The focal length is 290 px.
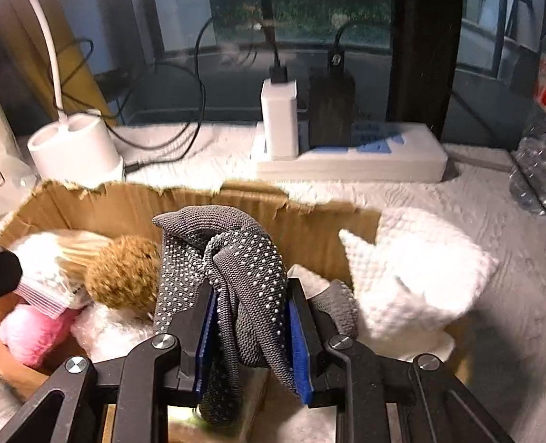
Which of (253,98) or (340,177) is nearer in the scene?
(340,177)

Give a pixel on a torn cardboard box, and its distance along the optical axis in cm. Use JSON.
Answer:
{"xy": [140, 207], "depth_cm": 16.7}

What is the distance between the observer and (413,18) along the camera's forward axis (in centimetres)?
24.8

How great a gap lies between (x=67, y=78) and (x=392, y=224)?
0.42m

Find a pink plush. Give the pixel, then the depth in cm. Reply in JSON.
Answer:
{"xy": [33, 333], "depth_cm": 11.5}

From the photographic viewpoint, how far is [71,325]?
0.449 ft

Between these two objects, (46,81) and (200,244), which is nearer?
(200,244)

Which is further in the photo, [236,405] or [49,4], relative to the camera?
[49,4]

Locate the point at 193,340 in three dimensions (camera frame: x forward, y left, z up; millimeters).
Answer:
(81, 23, -36)

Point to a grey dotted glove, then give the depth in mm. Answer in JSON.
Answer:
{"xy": [235, 274], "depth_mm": 106}

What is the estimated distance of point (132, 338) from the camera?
0.408 feet

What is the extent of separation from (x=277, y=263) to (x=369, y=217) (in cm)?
5.4

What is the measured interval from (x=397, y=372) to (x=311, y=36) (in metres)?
0.39

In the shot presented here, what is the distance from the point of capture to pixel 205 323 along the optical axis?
91mm

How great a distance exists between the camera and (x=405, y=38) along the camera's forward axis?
0.28m

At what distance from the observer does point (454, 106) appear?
330 mm

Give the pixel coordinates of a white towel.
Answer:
(411,279)

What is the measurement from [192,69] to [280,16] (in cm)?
14.7

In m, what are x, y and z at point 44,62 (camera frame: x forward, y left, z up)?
(0.261, 0.303, 0.214)

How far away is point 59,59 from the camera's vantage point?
0.26 meters

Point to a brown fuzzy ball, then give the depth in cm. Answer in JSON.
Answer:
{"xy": [124, 272], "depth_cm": 13.0}

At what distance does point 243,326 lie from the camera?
96 mm
